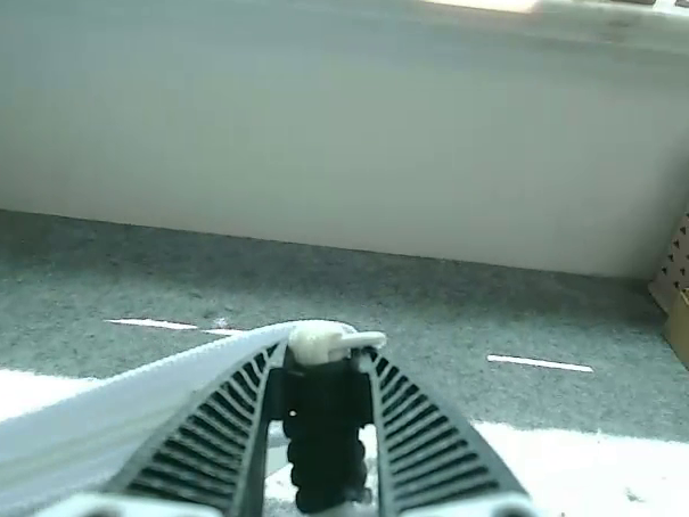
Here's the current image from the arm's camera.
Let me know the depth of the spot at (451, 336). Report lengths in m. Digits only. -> 0.458
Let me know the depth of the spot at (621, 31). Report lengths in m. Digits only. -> 0.409
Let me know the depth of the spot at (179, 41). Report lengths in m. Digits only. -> 0.473
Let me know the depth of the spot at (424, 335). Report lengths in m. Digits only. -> 0.455
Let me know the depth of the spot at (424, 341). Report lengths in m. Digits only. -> 0.449
